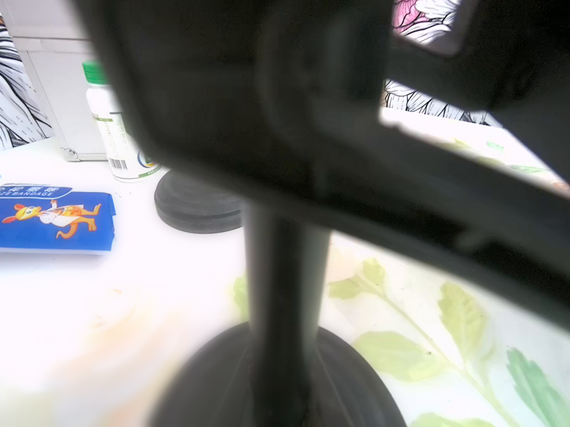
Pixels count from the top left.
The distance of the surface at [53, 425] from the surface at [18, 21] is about 0.321 m.
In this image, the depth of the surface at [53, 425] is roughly 0.121 m.
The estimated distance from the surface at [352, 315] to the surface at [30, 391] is 0.178 m.
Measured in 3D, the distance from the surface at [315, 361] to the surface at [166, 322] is 0.117 m.
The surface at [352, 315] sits 0.170 m from the camera.
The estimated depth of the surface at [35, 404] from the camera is 0.127 m.
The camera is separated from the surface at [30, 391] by 0.132 m.
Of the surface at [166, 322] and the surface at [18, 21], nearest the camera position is the surface at [166, 322].
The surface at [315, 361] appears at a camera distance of 0.082 m.
